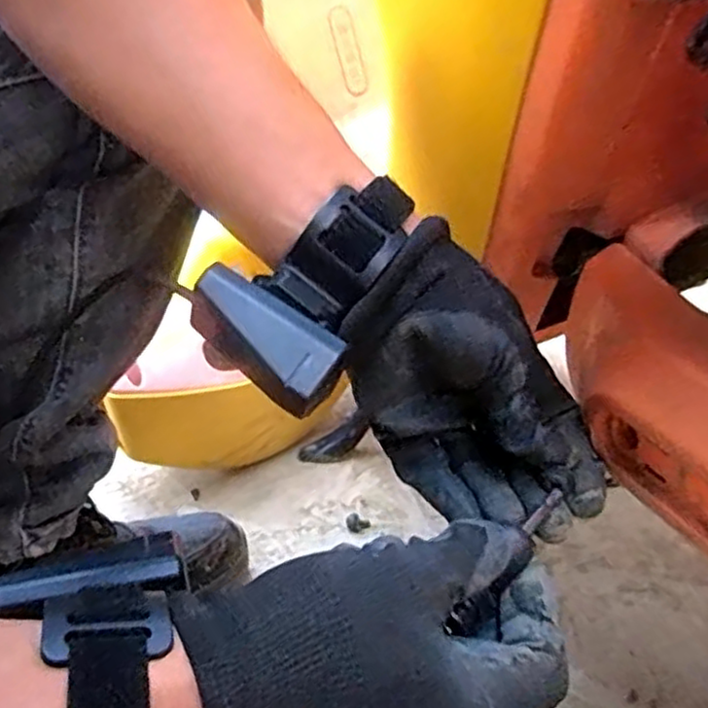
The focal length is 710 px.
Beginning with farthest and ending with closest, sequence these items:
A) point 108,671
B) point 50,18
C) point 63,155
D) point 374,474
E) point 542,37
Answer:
point 374,474 > point 63,155 > point 542,37 > point 50,18 > point 108,671

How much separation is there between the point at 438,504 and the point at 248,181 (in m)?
0.164

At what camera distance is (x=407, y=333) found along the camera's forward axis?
11.51 inches

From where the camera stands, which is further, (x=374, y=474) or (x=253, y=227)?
(x=374, y=474)

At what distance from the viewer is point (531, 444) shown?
12.12 inches

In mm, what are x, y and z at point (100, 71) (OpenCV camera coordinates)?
(-95, -105, 266)

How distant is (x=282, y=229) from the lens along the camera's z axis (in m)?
0.294

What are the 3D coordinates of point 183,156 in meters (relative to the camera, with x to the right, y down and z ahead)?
(-0.068, -0.078, 0.284)

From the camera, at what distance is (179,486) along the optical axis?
68.1 cm

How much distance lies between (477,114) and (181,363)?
0.350m

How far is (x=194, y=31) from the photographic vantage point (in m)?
0.264

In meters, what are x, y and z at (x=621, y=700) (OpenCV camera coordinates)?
(0.156, 0.204, 0.419)

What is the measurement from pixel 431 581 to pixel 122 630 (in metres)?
0.104

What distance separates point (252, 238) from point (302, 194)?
1.26 inches

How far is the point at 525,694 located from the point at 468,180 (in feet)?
0.807

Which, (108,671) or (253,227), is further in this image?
(253,227)

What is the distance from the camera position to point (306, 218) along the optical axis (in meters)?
0.292

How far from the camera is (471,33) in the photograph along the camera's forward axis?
332 millimetres

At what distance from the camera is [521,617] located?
0.866 feet

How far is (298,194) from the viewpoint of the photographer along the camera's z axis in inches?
11.30

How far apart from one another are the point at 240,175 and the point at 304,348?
0.072 m

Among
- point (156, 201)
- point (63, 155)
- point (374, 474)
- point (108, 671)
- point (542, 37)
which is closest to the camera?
point (108, 671)

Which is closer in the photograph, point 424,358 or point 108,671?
point 108,671
